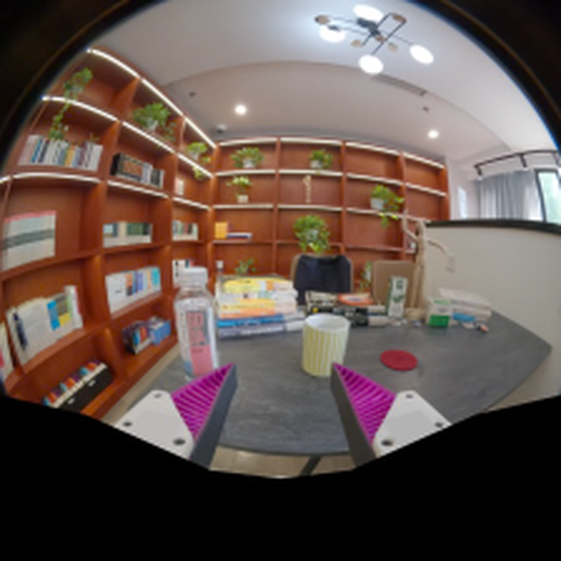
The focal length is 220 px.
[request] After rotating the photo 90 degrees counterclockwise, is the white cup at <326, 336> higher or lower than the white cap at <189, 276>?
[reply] higher
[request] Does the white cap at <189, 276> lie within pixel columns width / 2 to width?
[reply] no
